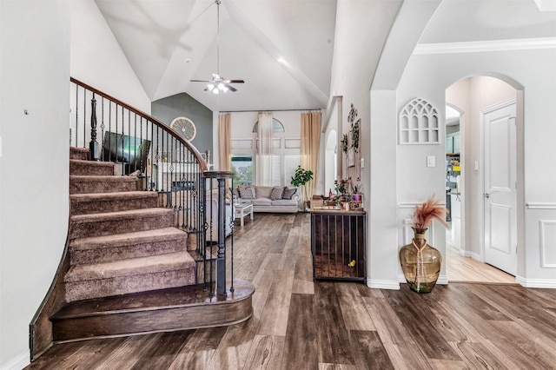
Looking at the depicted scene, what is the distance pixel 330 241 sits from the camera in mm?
3900

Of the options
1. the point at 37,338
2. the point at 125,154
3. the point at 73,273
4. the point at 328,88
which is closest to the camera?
the point at 37,338

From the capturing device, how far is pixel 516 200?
2.93 m

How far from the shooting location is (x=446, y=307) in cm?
229

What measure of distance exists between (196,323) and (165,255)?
0.70 m

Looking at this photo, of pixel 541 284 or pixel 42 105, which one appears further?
pixel 541 284

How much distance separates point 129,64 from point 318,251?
5.92 meters

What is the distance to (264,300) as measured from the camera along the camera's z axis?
95.8 inches

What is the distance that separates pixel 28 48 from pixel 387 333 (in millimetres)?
3020

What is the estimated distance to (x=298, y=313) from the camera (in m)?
2.17

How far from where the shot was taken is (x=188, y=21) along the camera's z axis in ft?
18.2

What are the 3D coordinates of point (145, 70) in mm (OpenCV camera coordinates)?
(-3178, -2741, 6355)

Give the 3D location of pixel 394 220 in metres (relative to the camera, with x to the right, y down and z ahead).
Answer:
(1.19, 0.36, 2.71)

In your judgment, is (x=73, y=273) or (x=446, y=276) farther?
(x=446, y=276)

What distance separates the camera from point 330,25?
5418 millimetres

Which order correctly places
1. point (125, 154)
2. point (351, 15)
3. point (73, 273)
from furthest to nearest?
1. point (125, 154)
2. point (351, 15)
3. point (73, 273)

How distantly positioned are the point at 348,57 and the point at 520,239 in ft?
9.97

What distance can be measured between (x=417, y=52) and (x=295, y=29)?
11.5 ft

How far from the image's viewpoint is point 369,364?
1.57 metres

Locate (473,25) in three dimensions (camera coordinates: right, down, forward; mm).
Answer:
(1843, -1507, 2504)

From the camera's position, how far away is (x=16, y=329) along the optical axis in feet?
5.08

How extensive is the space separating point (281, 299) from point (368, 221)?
1194 millimetres

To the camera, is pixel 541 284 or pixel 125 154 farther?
pixel 125 154
